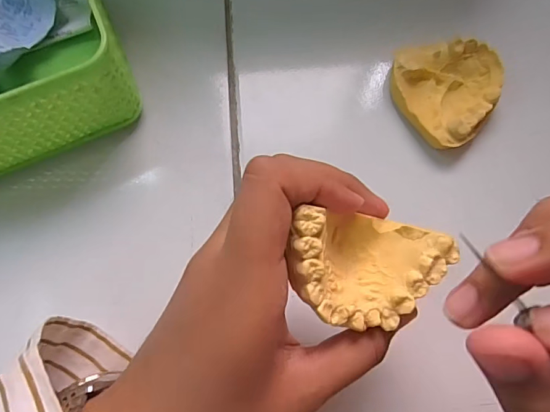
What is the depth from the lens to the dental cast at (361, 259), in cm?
15.6
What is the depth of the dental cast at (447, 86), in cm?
24.7
